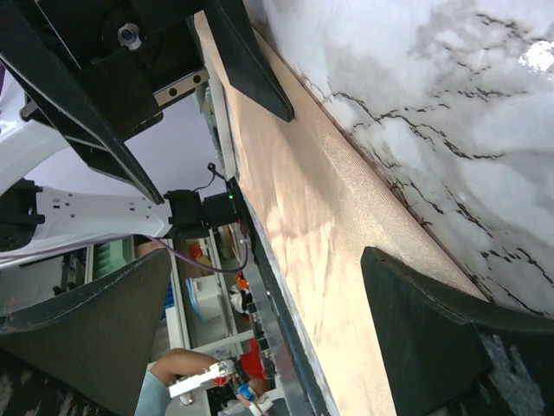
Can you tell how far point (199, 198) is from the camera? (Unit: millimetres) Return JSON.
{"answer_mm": 639}

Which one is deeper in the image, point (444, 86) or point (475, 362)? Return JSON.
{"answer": "point (444, 86)"}

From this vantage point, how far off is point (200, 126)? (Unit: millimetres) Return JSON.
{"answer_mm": 850}

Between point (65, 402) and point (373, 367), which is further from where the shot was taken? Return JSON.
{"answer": "point (373, 367)"}

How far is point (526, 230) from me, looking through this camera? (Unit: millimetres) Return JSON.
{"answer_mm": 73}

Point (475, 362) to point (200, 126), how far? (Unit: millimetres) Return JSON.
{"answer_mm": 853}

